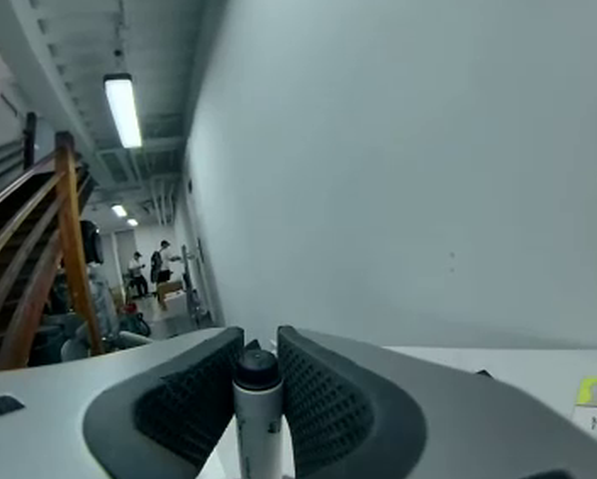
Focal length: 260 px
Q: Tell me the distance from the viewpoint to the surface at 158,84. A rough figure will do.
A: ~2.0 m
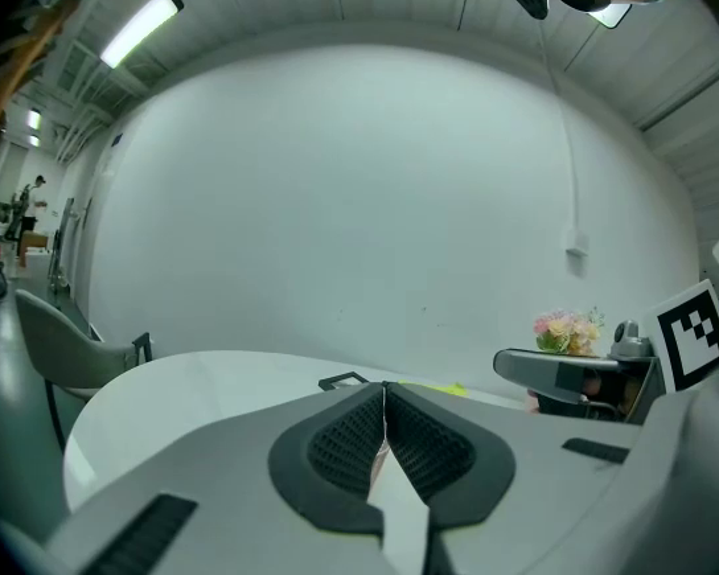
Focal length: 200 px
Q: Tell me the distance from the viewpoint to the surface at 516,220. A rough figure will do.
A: ~0.5 m
